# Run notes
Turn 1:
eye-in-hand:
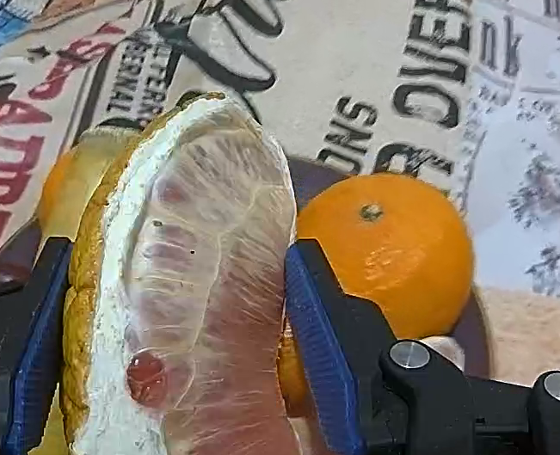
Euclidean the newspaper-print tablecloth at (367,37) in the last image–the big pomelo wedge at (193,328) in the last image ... 25.8 cm.
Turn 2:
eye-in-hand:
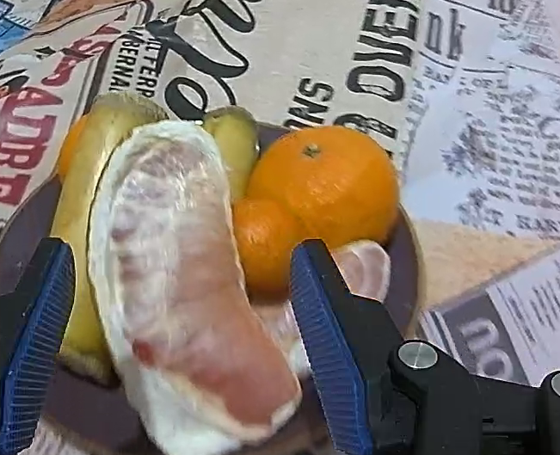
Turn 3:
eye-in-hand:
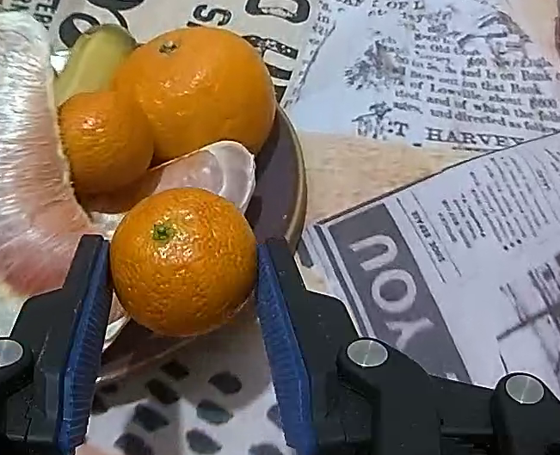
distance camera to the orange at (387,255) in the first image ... 15.9 cm.
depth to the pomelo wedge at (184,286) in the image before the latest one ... 17.0 cm.
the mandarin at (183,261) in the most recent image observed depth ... 10.7 cm.
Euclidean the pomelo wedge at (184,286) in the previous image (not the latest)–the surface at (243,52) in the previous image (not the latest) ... 24.1 cm.
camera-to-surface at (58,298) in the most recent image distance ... 9.0 cm.
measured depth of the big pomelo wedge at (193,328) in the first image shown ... 10.1 cm.
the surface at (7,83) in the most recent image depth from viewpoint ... 14.2 cm.
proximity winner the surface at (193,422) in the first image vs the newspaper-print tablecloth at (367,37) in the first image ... The surface at (193,422) in the first image.
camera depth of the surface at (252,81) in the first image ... 29.8 cm.
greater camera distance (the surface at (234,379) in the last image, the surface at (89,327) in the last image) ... The surface at (234,379) in the last image.
